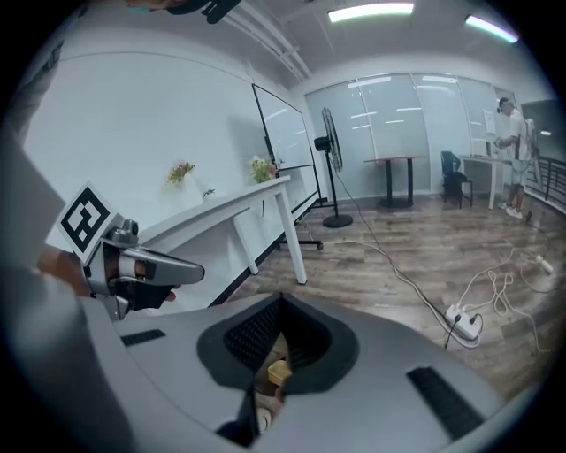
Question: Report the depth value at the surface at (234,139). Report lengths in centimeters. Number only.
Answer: 109.0

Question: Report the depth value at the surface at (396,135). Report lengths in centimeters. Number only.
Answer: 175.1

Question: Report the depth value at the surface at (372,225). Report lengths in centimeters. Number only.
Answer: 145.4

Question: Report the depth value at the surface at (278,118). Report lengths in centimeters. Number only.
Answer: 119.6

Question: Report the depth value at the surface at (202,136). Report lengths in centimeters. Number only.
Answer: 81.8

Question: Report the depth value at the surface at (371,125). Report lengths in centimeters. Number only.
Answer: 188.5

